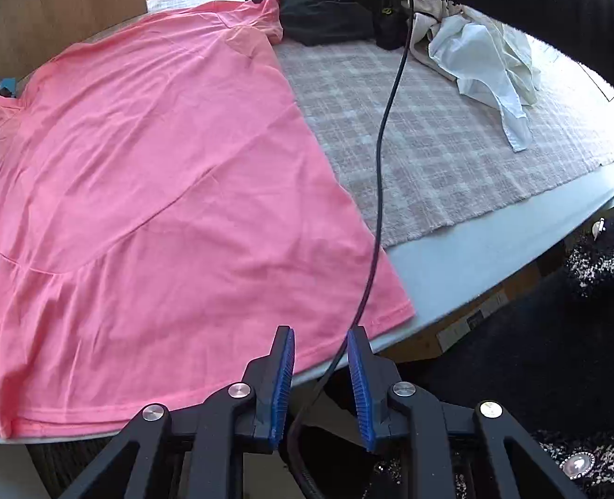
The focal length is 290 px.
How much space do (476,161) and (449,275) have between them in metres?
0.152

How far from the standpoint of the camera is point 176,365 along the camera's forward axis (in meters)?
0.183

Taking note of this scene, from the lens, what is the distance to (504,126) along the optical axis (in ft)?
1.013

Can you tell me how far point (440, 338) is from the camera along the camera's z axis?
2.183 feet

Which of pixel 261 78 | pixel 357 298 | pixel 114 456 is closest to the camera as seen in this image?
pixel 114 456

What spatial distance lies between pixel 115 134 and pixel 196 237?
0.162m

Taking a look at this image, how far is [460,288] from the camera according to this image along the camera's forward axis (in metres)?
0.235

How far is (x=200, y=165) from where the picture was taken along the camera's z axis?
23.4cm

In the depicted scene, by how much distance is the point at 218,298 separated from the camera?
0.659ft

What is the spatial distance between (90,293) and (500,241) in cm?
39.5

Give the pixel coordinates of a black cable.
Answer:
[379,167]

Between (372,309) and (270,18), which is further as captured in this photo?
(270,18)

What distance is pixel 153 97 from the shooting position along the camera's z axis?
0.835 feet

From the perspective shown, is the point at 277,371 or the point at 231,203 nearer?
the point at 277,371

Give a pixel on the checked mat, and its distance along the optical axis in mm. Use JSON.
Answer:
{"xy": [417, 142], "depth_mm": 279}

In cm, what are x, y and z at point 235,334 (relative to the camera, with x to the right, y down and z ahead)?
(-5.1, 6.1, 19.5)

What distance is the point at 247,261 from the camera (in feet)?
0.695

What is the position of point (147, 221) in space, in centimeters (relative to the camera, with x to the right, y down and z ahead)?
(-13.3, -2.4, 21.3)

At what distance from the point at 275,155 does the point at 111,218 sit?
0.518ft
